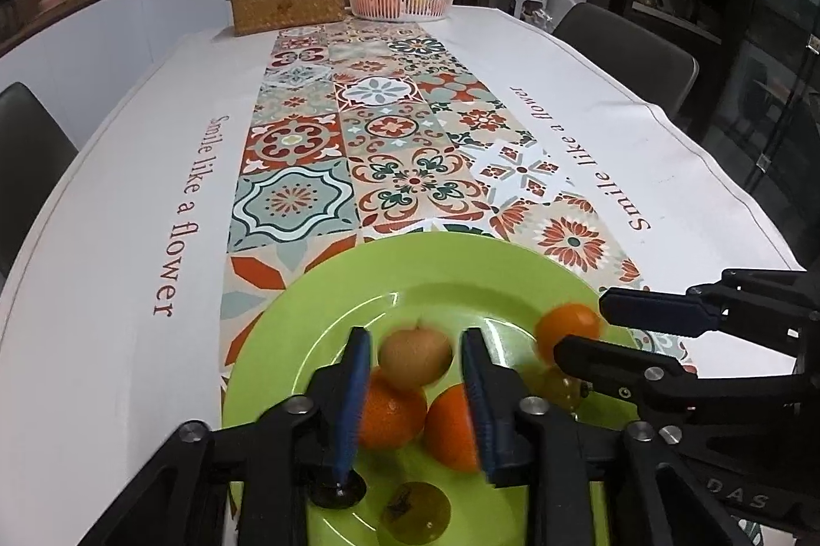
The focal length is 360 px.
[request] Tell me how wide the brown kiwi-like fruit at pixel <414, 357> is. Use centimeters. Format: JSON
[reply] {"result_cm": 2.5}
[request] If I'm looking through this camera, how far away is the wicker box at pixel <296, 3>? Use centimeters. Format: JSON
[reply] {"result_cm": 61.9}
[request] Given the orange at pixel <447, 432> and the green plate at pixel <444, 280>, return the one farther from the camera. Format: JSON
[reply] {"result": "green plate"}
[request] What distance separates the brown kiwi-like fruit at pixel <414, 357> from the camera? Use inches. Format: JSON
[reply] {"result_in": 4.4}
